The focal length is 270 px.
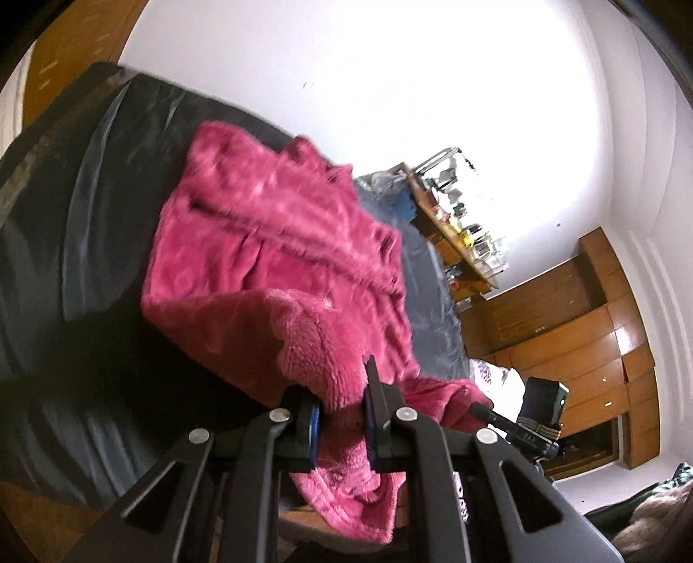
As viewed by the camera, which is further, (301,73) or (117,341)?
(301,73)

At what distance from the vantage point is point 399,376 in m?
0.457

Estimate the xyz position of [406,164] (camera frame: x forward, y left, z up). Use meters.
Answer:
(1.816, -0.488, 0.995)

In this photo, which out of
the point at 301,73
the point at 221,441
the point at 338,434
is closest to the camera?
the point at 221,441

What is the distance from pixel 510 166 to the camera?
1792mm

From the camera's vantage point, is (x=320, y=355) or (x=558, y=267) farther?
(x=558, y=267)

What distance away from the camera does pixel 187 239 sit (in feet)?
0.863

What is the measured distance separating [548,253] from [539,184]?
5.806 feet

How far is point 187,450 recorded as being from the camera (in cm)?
5.8

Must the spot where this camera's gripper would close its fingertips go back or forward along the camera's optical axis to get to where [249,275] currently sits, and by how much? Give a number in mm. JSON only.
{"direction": "forward", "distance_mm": 183}

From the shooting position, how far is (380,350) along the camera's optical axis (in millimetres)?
449

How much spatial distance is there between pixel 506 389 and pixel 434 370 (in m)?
1.535

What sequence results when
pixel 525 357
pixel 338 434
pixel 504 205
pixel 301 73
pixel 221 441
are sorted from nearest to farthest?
pixel 221 441 → pixel 338 434 → pixel 301 73 → pixel 504 205 → pixel 525 357

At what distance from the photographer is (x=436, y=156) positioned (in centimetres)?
174.0

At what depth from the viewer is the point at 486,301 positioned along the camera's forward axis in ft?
13.943

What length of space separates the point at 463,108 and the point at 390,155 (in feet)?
2.164

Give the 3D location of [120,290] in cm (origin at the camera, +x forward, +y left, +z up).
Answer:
(21.1, 23.7, 0.5)

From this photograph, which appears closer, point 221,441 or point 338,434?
point 221,441

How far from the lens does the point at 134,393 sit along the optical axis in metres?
0.188

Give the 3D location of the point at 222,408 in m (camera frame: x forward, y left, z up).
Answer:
(0.247, 0.129, -0.122)

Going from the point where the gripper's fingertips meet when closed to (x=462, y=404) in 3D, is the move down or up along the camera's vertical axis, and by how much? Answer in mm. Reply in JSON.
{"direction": "down", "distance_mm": 95}

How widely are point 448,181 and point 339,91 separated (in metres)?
1.147

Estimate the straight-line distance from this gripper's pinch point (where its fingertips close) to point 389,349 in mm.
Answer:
355

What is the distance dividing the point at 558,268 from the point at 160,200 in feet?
16.570

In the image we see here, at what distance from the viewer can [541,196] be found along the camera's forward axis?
6.866 feet

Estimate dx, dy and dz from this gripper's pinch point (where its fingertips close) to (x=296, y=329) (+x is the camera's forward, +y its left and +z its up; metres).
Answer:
(-0.028, 0.018, 0.021)

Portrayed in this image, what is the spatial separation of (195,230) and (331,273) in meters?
0.220
